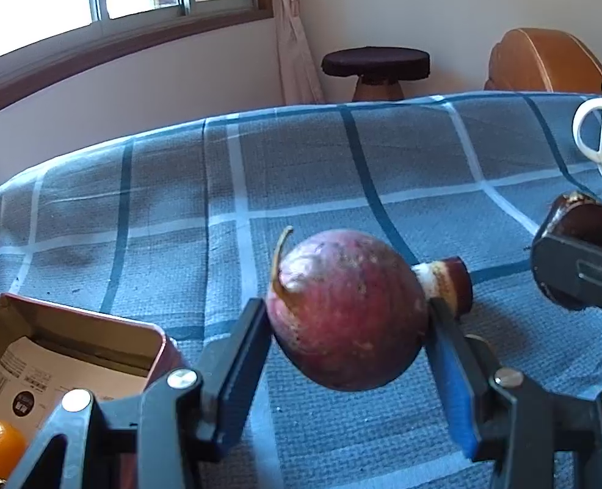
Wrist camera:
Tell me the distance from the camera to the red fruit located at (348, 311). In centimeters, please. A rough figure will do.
About 9 centimeters
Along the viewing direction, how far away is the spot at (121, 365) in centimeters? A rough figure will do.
About 19 centimeters
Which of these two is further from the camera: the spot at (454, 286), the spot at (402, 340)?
The spot at (454, 286)
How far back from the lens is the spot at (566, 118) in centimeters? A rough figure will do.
About 32 centimeters
